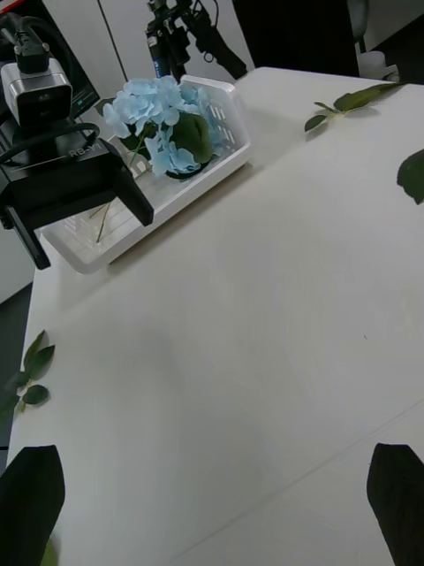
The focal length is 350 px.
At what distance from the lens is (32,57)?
25.9 cm

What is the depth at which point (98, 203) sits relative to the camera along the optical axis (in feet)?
1.073

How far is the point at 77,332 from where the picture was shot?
20.40 inches

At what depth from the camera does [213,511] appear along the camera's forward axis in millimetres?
261

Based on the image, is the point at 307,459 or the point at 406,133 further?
the point at 406,133

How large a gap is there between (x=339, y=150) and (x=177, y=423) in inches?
16.03

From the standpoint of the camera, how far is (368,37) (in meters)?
2.188

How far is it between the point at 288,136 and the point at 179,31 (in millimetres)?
549

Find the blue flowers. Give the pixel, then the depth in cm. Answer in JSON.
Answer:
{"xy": [156, 118], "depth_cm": 56.9}

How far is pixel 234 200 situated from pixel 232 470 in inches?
14.82

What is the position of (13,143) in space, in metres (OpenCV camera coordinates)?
(-0.163, -0.118, 0.289)

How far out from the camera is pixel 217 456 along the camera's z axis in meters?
0.287

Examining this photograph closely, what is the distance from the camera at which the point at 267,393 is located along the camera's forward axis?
301 millimetres

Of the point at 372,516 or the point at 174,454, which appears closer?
the point at 372,516

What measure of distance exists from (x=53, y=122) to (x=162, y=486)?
328 mm

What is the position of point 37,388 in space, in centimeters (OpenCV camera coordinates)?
(-23.2, 14.3, 47.1)

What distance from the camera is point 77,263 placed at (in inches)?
21.19
